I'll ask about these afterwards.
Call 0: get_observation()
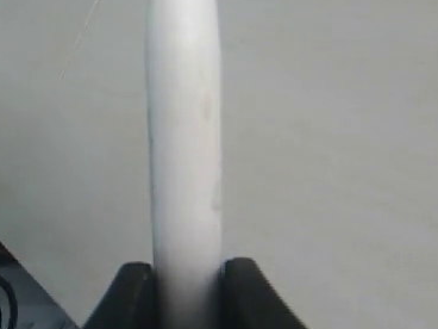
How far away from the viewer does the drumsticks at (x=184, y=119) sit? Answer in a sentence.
Looking through the camera, the drumsticks at (x=184, y=119) are about 10.8 cm away.

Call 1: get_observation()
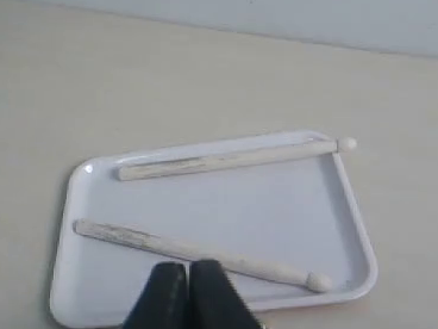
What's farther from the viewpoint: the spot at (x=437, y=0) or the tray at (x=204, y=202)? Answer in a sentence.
Between the spot at (x=437, y=0) and the tray at (x=204, y=202), the object deeper in the scene is the spot at (x=437, y=0).

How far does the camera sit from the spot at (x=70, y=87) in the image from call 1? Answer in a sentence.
By my estimate, the spot at (x=70, y=87) in the image from call 1 is 69.1 cm from the camera.

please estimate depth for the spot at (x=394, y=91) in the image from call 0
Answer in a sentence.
The image puts the spot at (x=394, y=91) in the image from call 0 at a depth of 37.4 cm.

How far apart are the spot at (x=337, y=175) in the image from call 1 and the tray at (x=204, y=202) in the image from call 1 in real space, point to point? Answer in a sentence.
The spot at (x=337, y=175) in the image from call 1 and the tray at (x=204, y=202) in the image from call 1 are 12.4 cm apart.

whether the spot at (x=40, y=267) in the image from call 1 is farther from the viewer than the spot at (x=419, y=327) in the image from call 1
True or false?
True

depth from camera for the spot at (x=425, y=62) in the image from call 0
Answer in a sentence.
In camera coordinates, the spot at (x=425, y=62) in the image from call 0 has a depth of 36.7 cm.

